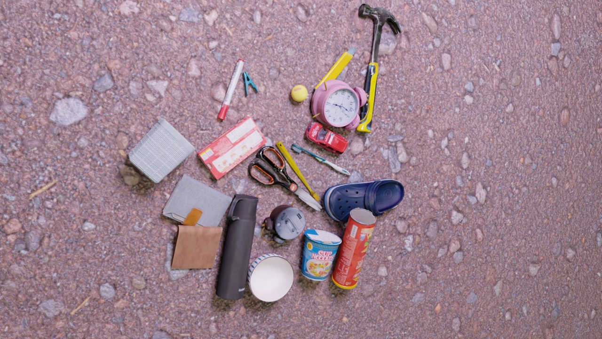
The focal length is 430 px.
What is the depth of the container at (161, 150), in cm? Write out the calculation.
Edges: (179, 132), (141, 172)
Actual span across the view ≈ 11.6 cm
Span in pixels = √((179 - 141)² + (172 - 132)²) = 55 px
Depth = focal length × actual span / span in pixels = 430 × 11.6 / 55 = 90.7 cm
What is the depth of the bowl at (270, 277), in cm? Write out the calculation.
Edges: (270, 253), (270, 302)
Actual span across the view ≈ 12.1 cm
Span in pixels = 302 - 253 = 49 px
Depth = focal length × actual span / span in pixels = 430 × 12.1 / 49 = 106.2 cm
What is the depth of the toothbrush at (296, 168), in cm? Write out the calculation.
Edges: (277, 142), (317, 200)
Actual span across the view ≈ 18.1 cm
Span in pixels = √((317 - 277)² + (200 - 142)²) = 70 px
Depth = focal length × actual span / span in pixels = 430 × 18.1 / 70 = 111.2 cm
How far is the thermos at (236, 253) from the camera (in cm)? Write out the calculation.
Edges: (245, 194), (228, 299)
Actual span across the view ≈ 25.2 cm
Span in pixels = √((245 - 228)² + (299 - 194)²) = 106 px
Depth = focal length × actual span / span in pixels = 430 × 25.2 / 106 = 102.2 cm
